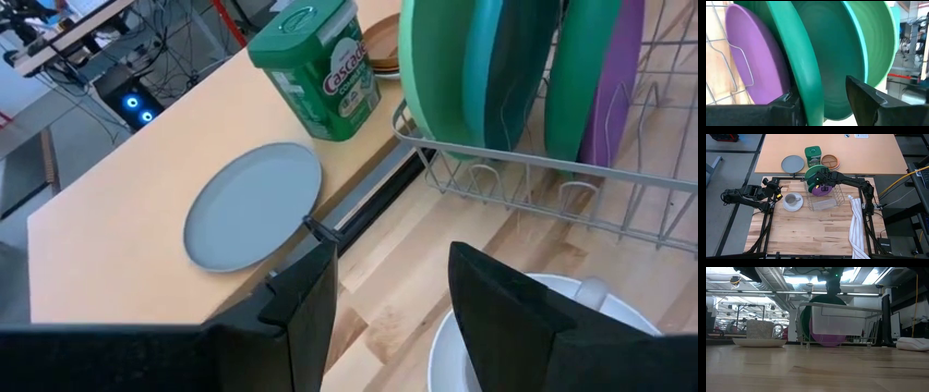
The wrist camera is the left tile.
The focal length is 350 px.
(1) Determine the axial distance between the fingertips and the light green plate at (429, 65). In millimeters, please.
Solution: 253 millimeters
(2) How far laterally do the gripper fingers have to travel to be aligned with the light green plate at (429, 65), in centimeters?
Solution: right 6.2 centimeters
